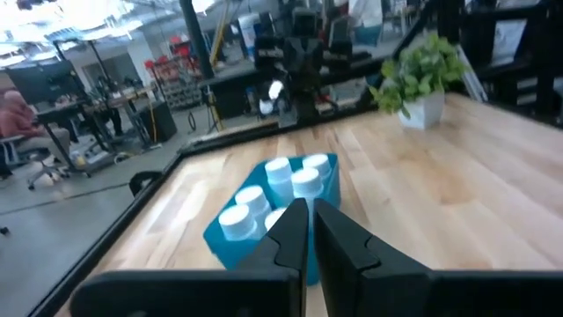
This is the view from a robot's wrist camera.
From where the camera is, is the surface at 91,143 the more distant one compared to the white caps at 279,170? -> Yes.
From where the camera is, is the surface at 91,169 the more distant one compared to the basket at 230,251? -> Yes.
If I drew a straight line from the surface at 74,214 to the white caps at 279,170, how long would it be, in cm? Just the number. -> 291.4
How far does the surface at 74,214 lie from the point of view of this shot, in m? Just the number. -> 2.563
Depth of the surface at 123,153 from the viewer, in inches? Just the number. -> 144.9
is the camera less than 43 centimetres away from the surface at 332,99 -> No.
